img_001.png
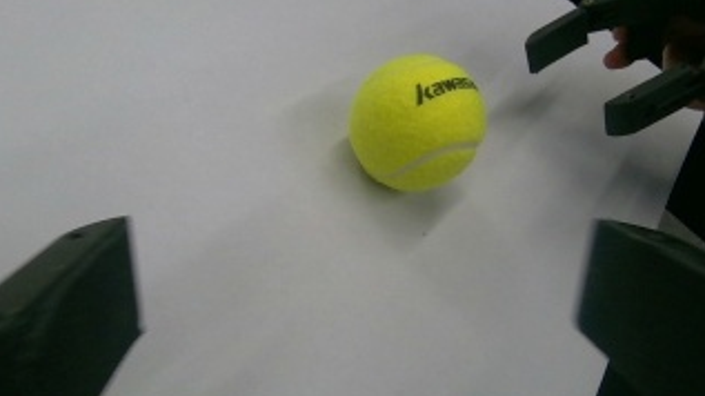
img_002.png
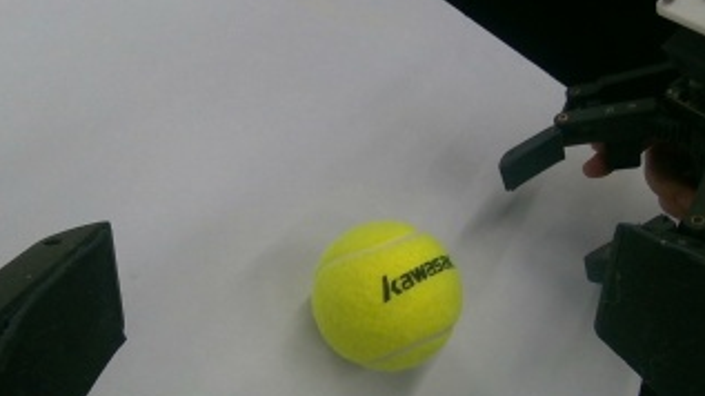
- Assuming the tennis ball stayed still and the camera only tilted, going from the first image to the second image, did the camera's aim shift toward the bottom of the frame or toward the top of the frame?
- Toward the top of the frame
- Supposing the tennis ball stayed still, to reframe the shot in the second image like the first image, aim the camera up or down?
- Down
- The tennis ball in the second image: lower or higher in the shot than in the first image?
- Lower
